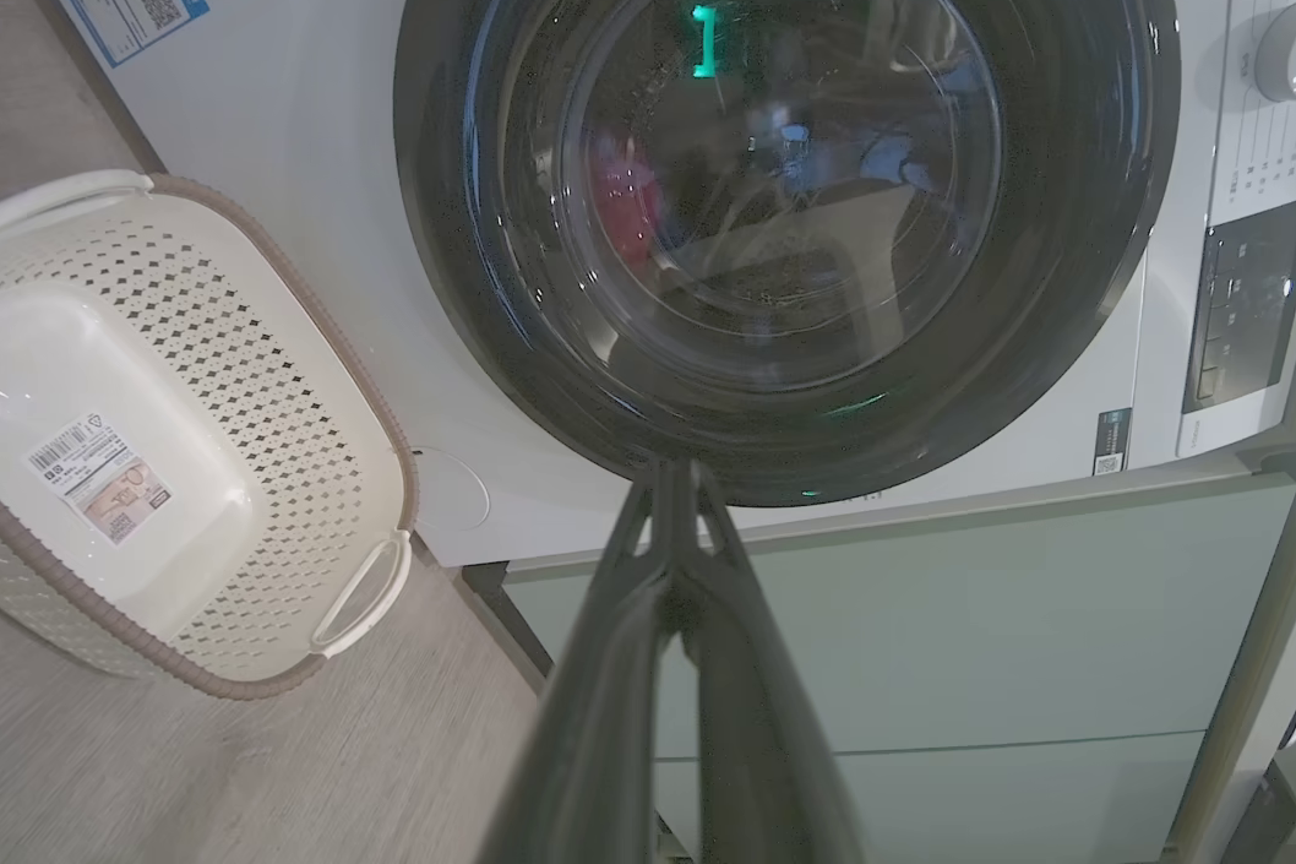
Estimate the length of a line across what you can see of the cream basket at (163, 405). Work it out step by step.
Physical size ≈ 28.9 cm
Edge pixels: (163, 177), (163, 675)
Size in pixels = 675 - 177 = 498 px
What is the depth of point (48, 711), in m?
0.354
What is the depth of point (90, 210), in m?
0.315
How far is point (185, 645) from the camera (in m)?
0.408
